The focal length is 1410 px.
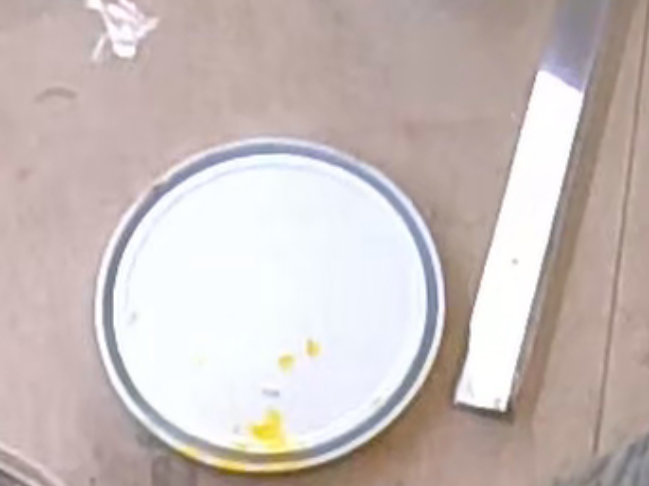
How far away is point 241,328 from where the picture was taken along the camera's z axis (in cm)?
57.8

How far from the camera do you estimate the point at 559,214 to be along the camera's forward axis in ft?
1.941

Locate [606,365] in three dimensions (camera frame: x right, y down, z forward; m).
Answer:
(0.116, 0.051, 0.576)

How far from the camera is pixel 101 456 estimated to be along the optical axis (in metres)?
0.578

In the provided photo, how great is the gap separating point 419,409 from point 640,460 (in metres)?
0.091

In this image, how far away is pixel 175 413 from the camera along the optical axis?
1.850 feet

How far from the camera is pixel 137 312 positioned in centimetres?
57.8

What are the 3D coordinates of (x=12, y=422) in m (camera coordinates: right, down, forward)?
(-0.127, 0.073, 0.583)

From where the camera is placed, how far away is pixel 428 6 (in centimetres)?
63.3

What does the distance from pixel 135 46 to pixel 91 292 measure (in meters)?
0.112

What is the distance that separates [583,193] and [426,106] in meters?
0.079

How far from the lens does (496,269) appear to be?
23.15 inches

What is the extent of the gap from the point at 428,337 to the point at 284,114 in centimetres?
12.0

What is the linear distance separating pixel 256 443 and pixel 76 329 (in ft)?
0.307

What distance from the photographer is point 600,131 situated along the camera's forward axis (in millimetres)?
606

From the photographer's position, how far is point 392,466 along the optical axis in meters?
0.568

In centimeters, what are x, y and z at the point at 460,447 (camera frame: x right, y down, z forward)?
(5.5, 8.2, 56.6)

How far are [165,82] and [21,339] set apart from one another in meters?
0.128
